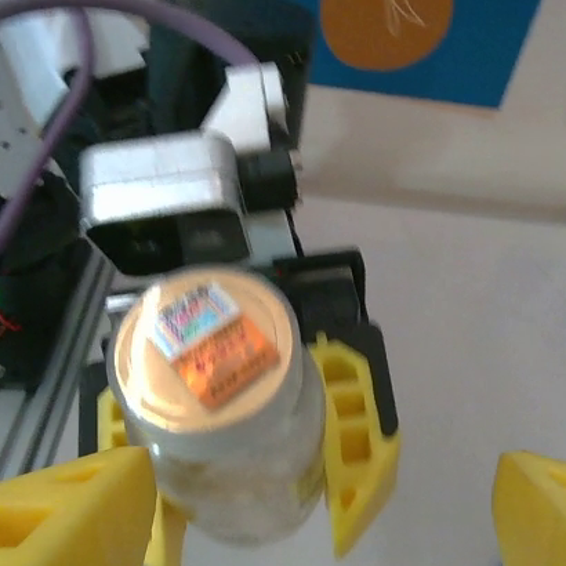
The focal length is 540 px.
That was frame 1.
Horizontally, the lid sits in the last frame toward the left.
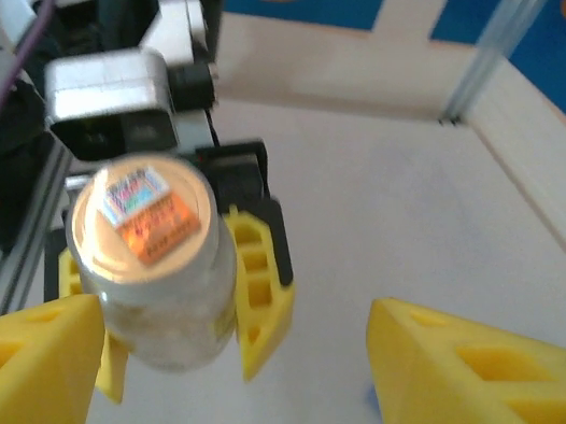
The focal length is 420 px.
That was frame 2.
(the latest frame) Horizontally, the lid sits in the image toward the left.
